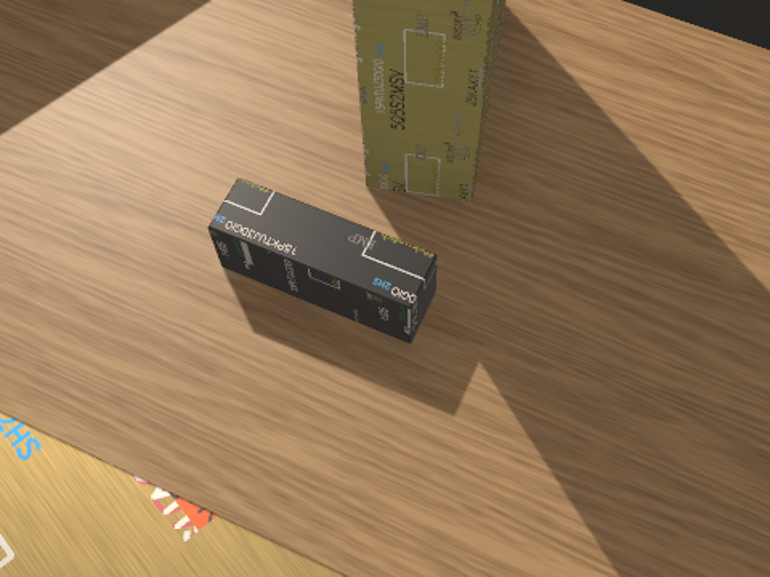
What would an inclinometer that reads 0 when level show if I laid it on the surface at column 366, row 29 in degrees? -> 90 degrees
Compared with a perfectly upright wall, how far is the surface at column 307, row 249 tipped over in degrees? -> 90 degrees
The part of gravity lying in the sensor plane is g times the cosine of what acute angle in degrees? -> 64 degrees
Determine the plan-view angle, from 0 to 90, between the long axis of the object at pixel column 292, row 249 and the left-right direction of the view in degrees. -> 25 degrees
